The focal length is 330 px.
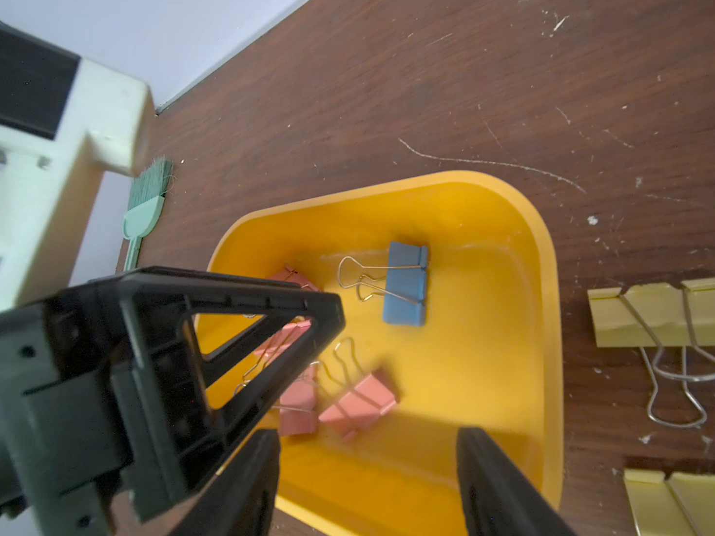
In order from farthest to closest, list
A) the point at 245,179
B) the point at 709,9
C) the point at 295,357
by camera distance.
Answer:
1. the point at 245,179
2. the point at 709,9
3. the point at 295,357

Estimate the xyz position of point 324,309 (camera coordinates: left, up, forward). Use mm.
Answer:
(14, -17, 144)

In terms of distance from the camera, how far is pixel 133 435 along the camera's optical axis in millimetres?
96

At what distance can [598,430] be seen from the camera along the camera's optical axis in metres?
0.16

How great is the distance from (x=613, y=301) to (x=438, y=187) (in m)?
0.10

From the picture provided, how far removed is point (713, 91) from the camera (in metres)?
0.17

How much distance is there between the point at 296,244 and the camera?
0.932 ft

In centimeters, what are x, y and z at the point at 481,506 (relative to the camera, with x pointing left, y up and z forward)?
(-3.0, -5.3, 8.0)

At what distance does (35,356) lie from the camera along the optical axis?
0.285 feet

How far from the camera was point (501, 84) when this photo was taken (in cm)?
23.9

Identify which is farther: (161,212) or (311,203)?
(161,212)

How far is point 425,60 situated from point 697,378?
270 mm

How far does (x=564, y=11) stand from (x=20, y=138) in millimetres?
308

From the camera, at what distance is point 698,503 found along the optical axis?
0.442 feet

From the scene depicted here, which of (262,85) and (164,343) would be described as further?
(262,85)

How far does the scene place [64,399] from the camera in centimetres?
8.9

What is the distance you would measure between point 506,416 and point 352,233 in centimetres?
14.4

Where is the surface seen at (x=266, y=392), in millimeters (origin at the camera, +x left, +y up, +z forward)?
(35, -45, 127)

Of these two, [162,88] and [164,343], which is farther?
[162,88]

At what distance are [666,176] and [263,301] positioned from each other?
0.21m

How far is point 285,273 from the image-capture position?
29.9cm

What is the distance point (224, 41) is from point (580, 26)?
48.1cm

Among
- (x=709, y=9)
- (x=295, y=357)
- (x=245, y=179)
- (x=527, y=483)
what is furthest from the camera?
(x=245, y=179)
